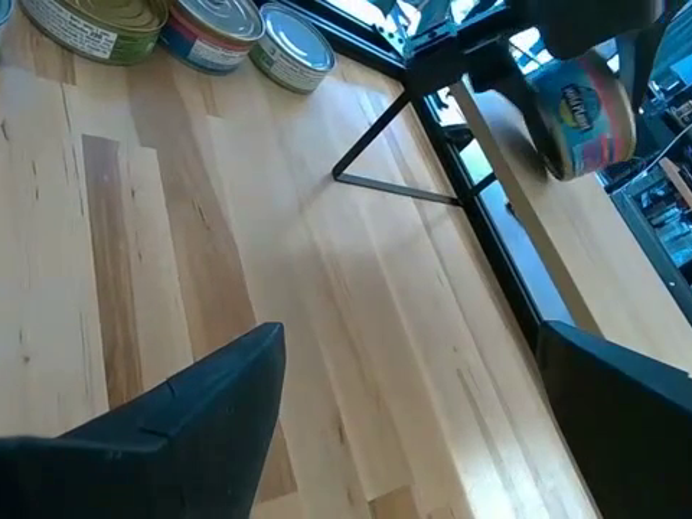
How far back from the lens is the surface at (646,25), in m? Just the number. 0.200
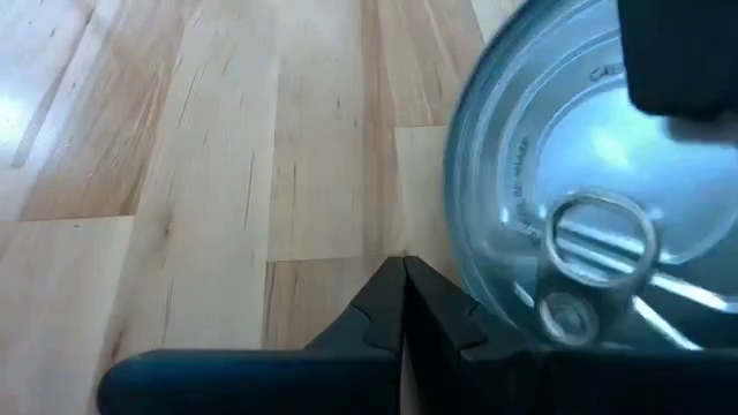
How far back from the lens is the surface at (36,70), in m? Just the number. 0.142
